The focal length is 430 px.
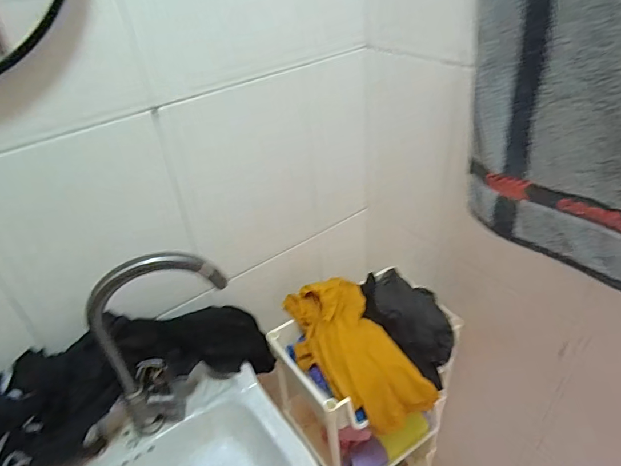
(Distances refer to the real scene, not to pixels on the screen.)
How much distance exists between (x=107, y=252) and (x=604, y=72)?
2.257ft

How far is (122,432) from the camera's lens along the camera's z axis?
2.509 feet

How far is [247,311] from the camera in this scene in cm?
86.6

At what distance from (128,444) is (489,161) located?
2.438 ft

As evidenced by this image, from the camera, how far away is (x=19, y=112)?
0.53 metres

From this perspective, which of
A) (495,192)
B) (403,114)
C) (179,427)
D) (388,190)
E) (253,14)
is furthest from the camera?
(388,190)

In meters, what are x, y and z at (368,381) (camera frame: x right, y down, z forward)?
(0.100, 0.255, 0.740)

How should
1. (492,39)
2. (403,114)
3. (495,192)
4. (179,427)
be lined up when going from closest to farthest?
(492,39) < (495,192) < (179,427) < (403,114)

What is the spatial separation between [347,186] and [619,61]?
577mm

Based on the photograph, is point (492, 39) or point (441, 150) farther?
point (441, 150)

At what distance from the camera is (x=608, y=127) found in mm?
417

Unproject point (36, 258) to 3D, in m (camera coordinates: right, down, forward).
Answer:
(-0.403, 0.038, 0.637)

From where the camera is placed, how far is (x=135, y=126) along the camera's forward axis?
61.9 centimetres

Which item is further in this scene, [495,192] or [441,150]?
[441,150]

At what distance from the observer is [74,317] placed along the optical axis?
0.69 metres

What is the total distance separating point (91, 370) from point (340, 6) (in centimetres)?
71.4

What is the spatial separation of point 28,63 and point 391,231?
800 millimetres

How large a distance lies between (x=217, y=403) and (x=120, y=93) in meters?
0.54

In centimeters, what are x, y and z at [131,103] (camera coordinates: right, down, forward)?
(-24.3, -17.5, 59.1)

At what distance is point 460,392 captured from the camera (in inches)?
48.01

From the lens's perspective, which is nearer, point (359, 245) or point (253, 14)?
point (253, 14)

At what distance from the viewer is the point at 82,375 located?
2.038 feet

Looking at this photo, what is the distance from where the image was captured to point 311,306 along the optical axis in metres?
0.83
